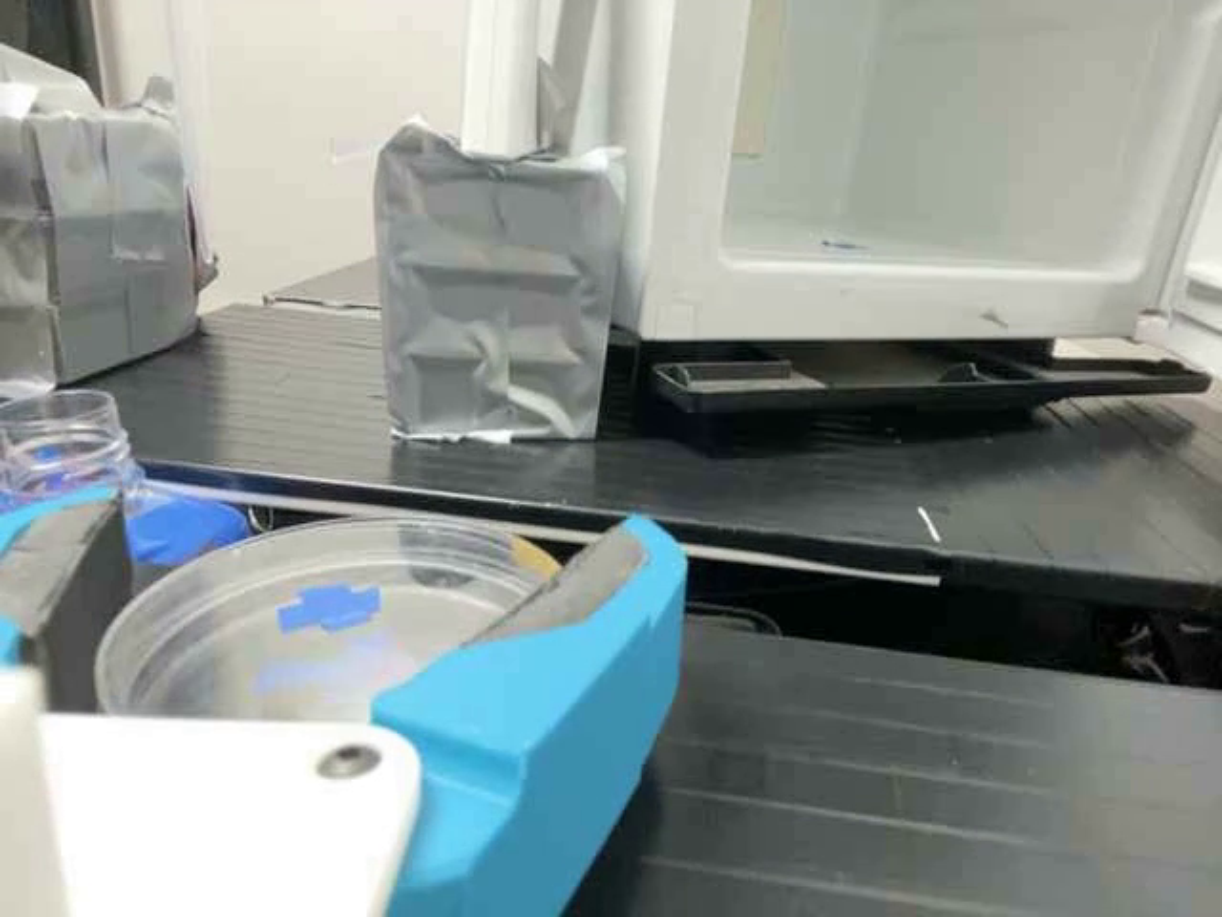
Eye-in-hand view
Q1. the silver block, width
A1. ~92 mm

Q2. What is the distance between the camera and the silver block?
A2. ~334 mm

